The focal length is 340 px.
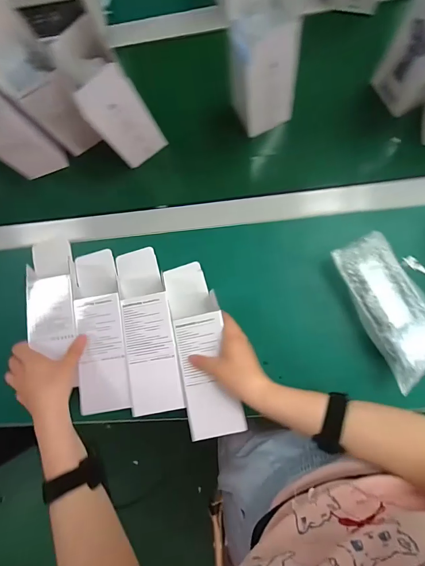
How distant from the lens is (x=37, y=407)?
0.41 metres

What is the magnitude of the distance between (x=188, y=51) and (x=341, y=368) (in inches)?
27.28

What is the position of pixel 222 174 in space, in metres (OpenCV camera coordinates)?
(0.025, -0.270, 0.838)

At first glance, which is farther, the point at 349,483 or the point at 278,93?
the point at 278,93

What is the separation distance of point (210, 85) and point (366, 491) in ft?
2.56

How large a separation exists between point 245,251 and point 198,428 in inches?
11.98

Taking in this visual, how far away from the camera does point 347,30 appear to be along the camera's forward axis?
2.022 feet

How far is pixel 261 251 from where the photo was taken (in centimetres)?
60.1

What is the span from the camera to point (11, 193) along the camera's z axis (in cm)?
86.9

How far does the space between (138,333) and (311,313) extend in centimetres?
29.6

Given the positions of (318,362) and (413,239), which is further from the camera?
(318,362)

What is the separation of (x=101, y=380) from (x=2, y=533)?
1.71 m

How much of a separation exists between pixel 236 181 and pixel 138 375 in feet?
1.84

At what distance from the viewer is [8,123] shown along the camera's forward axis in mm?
468

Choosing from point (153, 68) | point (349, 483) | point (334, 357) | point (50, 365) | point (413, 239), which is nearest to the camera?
point (349, 483)

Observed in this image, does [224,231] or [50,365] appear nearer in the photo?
[50,365]

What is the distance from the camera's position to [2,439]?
0.82m

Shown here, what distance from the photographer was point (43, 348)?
46.4 cm

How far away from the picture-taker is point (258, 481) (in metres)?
0.44

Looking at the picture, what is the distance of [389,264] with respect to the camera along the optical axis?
0.45 m

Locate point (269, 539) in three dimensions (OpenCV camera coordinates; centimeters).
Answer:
(4.9, 21.9, 28.7)

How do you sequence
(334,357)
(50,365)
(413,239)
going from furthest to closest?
1. (334,357)
2. (413,239)
3. (50,365)

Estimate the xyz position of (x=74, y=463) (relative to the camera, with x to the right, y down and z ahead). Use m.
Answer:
(-0.155, 0.204, 0.380)
